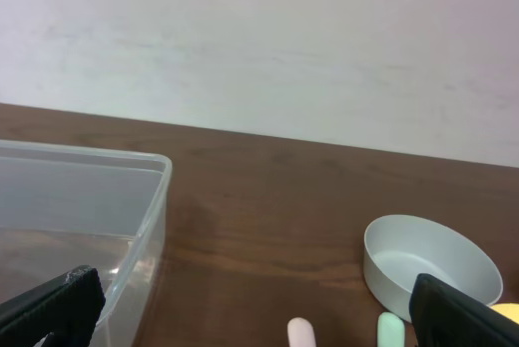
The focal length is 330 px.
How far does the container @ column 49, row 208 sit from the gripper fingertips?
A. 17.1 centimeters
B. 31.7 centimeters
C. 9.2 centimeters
B
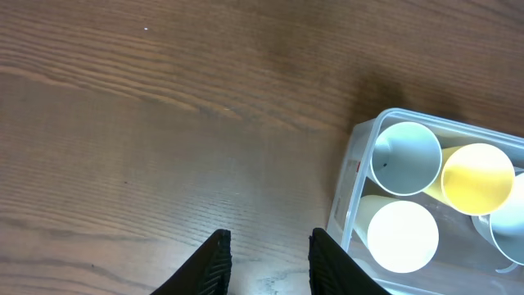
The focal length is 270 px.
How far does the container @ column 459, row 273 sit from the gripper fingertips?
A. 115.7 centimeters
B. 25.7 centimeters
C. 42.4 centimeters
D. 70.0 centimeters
C
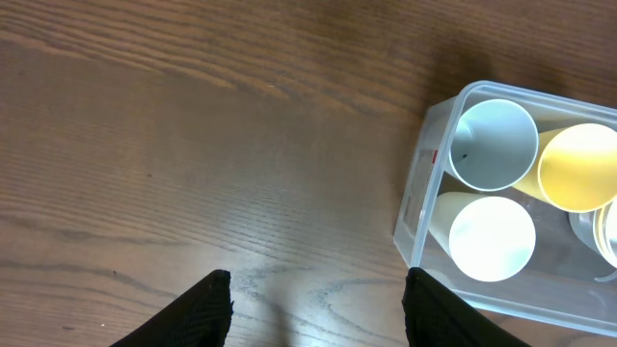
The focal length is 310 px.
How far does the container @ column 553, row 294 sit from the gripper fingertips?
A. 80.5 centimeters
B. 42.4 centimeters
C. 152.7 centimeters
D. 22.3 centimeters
B
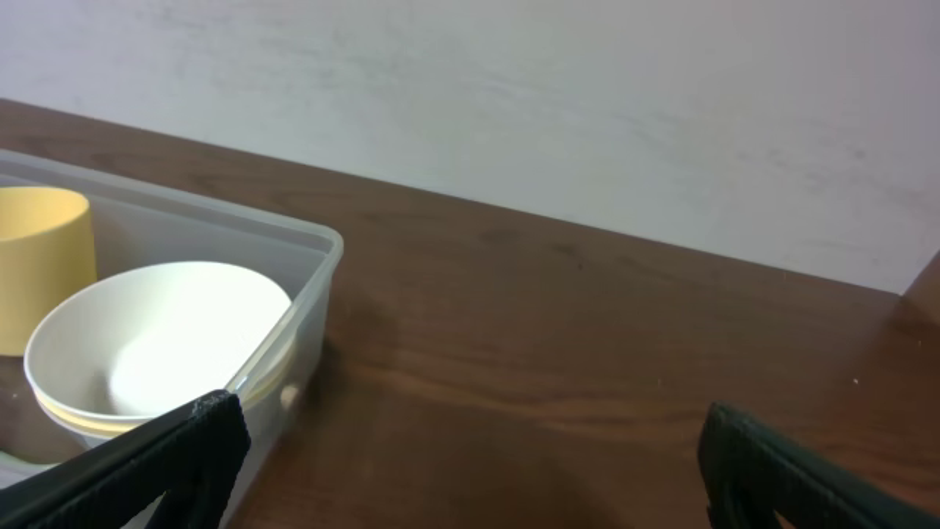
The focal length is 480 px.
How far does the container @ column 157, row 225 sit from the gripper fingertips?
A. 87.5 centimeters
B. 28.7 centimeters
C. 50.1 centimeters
B
